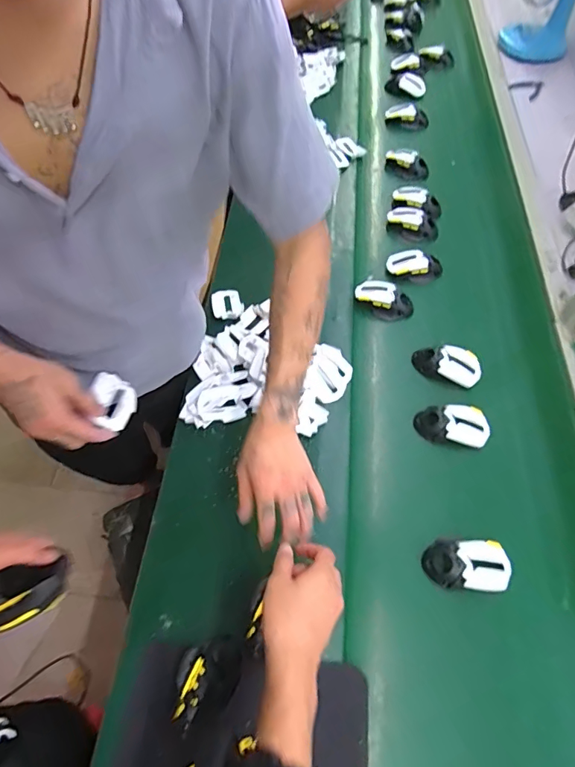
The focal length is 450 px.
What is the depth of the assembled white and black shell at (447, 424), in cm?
76.4
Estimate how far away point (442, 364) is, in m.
0.812
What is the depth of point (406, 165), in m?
1.145
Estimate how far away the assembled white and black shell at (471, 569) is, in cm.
64.7
